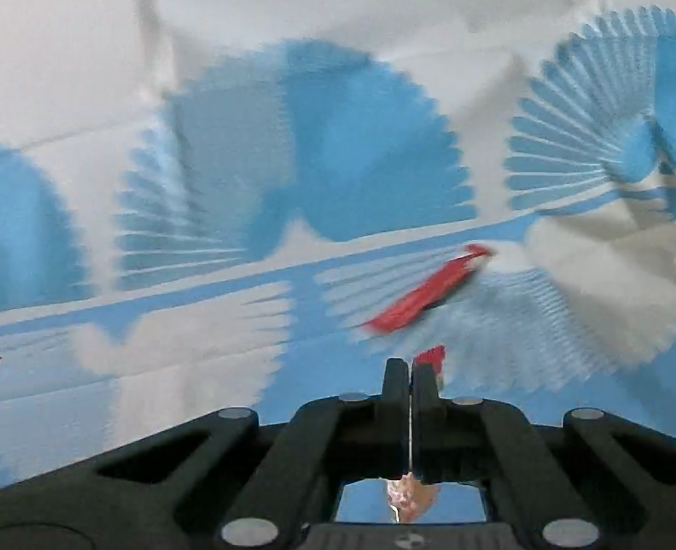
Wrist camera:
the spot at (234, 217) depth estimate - 39.5 centimeters
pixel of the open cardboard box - no open cardboard box in this image
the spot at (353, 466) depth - 9.3 centimeters
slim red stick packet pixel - (429, 297)
